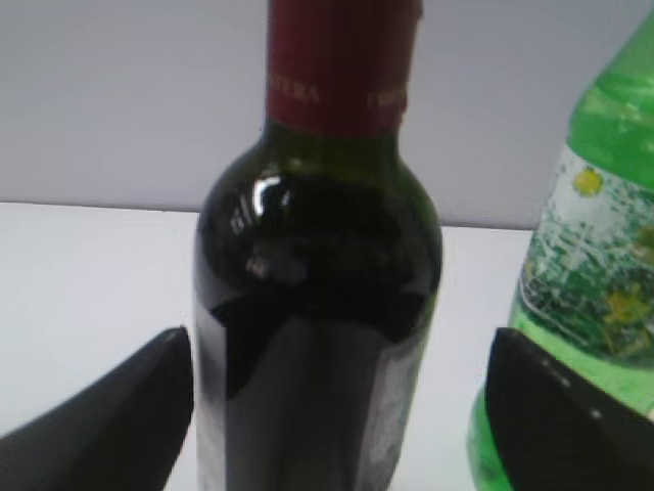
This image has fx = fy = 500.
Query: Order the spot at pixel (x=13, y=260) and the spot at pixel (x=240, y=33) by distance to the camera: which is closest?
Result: The spot at pixel (x=13, y=260).
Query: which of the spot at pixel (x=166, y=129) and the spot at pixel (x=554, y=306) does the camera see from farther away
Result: The spot at pixel (x=166, y=129).
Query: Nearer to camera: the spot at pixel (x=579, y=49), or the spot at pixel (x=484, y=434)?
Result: The spot at pixel (x=484, y=434).
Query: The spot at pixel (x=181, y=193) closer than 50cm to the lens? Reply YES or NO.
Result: YES.
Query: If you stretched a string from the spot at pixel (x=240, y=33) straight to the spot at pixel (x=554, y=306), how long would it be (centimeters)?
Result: ~27.7cm.
